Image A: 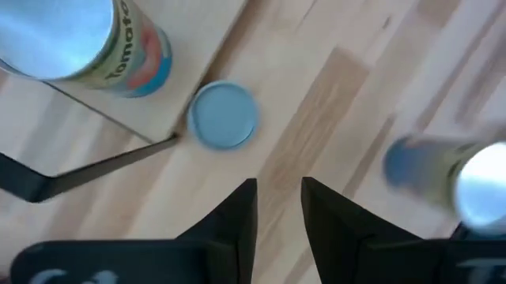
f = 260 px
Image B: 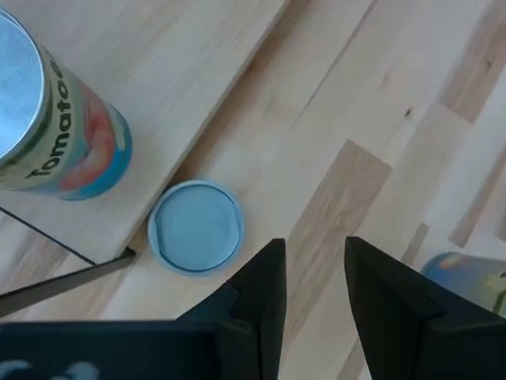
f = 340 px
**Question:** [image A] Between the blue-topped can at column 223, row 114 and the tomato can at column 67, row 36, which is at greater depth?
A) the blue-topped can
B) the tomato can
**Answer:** A) the blue-topped can

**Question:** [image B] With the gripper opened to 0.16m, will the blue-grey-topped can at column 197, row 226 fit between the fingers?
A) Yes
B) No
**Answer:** A) Yes

